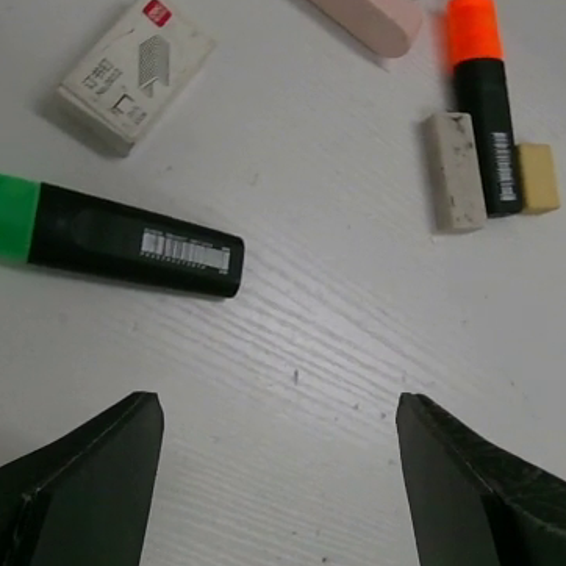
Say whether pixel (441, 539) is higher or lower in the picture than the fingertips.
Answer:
lower
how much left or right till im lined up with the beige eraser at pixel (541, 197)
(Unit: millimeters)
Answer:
right: 123
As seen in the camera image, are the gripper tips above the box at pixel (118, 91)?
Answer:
no
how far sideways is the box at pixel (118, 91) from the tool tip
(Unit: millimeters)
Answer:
left: 57
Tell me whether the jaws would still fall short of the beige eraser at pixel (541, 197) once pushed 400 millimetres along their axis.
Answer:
no
